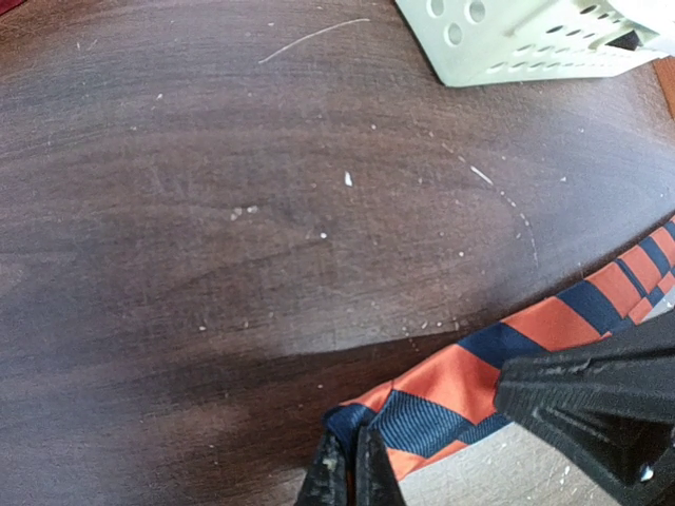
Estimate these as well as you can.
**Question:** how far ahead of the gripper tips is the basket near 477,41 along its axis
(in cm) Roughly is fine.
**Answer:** 7 cm.

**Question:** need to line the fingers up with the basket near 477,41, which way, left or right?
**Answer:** Right.

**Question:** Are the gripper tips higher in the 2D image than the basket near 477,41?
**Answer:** No.

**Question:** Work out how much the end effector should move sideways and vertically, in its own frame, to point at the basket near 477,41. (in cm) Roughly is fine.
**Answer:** Right: 4 cm, up: 11 cm.

